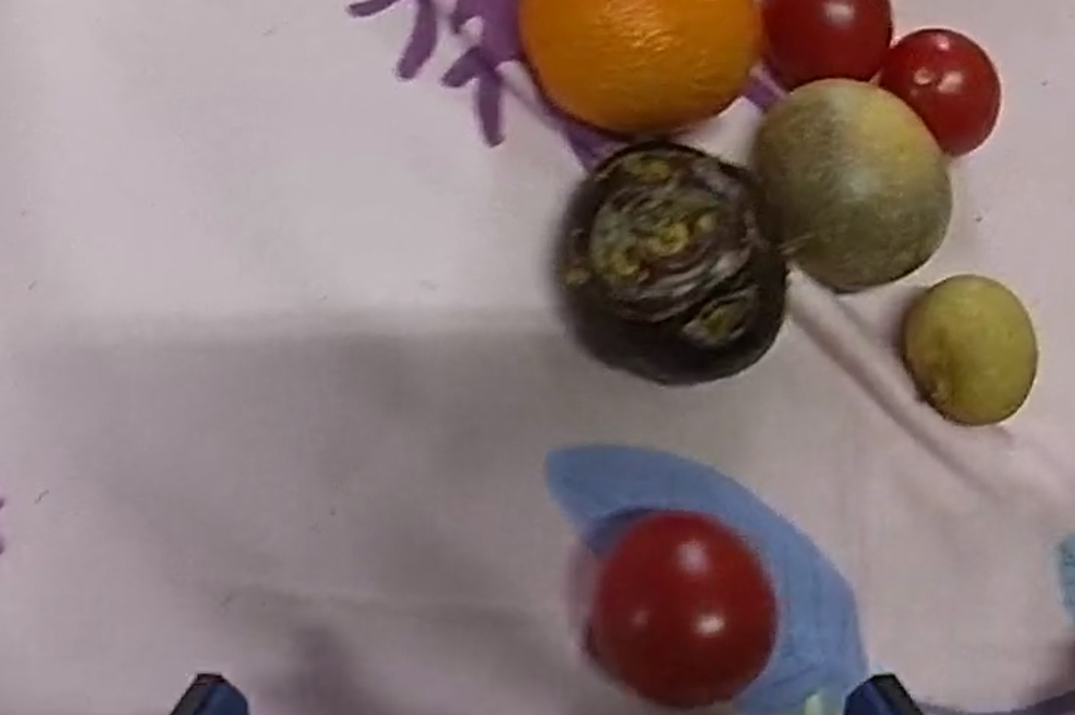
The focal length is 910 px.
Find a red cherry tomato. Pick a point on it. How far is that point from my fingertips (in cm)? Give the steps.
Where the fingertips would meet: pixel (540, 680), depth ≈ 13.1 cm
Red cherry tomato: pixel (682, 608), depth ≈ 13.8 cm
Ahead = object depth - fingertip depth = 13.8 - 13.1 = 0.7 cm
Right of the fingertips ≈ 2.2 cm
Down from the fingertips ≈ -0.9 cm
Straight-line distance = √(ahead² + right² + down²) = √(0.7² + 2.2² + (-0.9)²) = 2.5 cm
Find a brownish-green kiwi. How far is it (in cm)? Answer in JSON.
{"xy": [851, 183], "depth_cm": 15.1}
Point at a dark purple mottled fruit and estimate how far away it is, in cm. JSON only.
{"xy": [670, 267], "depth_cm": 15.2}
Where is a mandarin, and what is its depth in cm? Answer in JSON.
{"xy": [637, 18], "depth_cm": 14.5}
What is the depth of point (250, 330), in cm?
15.9
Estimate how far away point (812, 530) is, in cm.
16.7
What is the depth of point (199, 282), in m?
0.159
